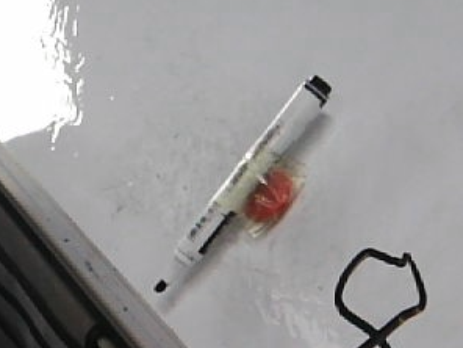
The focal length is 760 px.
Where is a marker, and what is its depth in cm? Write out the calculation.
Location: (310, 96)
Edges: (156, 291), (323, 80)
Apparent size = sqrt((323 - 156)^2 + (291 - 80)^2) = 269 px
Physical size: about 14.1 cm
Depth = focal length * physical size / apparent size = 760 * 14.1 / 269 = 39.8 cm
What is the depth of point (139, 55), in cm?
51.4
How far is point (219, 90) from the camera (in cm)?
46.1
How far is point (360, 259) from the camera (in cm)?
36.3
